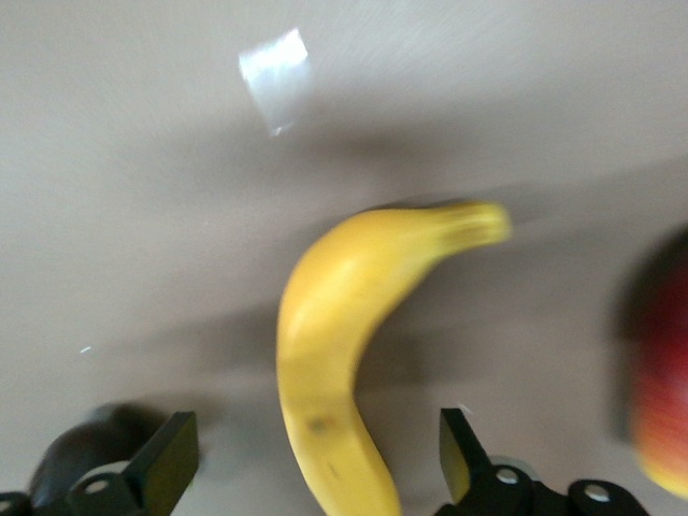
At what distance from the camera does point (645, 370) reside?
0.17 meters

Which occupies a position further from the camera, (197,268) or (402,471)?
(402,471)

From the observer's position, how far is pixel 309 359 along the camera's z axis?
0.549 ft

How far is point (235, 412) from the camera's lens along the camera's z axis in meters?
0.23

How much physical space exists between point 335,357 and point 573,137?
5.04 inches

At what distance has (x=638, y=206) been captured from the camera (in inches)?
6.73

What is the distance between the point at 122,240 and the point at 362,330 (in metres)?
0.12

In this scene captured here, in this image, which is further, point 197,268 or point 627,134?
point 197,268

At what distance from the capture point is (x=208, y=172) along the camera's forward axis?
6.86 inches

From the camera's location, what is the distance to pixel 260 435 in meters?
0.23

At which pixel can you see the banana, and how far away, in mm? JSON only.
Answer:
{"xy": [332, 343], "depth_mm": 166}

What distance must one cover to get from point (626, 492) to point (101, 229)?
0.686 ft

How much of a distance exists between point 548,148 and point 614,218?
0.04 meters

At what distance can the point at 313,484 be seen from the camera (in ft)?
0.62

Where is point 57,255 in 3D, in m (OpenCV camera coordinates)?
(-0.135, -0.003, 0.192)

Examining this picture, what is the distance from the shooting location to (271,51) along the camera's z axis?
155 mm

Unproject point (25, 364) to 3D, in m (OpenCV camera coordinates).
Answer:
(-0.170, 0.054, 0.218)

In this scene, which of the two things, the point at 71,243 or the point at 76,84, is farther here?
the point at 71,243
